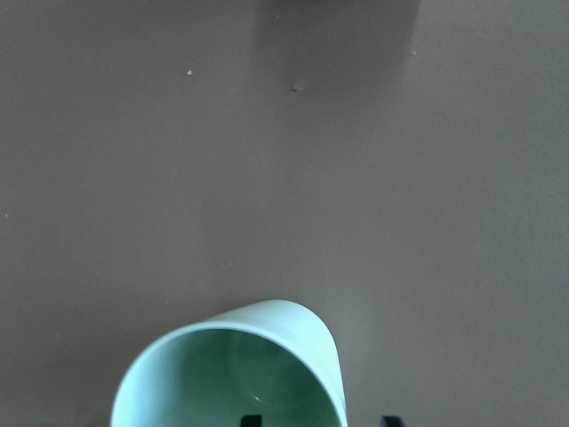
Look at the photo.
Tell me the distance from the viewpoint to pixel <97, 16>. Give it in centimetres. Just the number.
22.7
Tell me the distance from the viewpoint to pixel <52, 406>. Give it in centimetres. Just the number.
23.3
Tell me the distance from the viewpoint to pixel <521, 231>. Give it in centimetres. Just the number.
18.4
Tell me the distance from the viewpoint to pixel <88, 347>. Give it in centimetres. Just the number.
22.9
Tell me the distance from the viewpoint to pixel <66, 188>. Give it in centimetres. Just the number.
23.1
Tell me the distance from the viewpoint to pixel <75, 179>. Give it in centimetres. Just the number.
23.0
